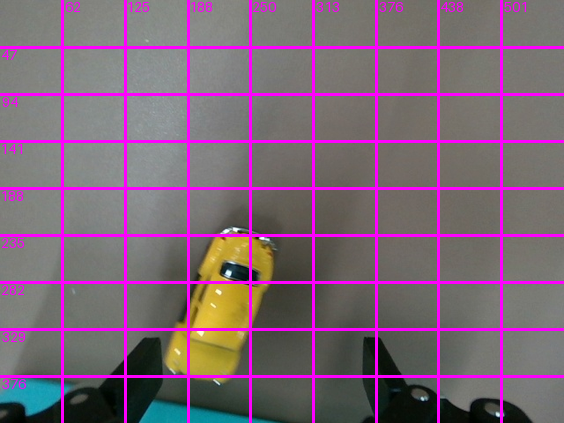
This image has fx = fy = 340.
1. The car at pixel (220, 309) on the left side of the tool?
Yes
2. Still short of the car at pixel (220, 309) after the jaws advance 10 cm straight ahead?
No
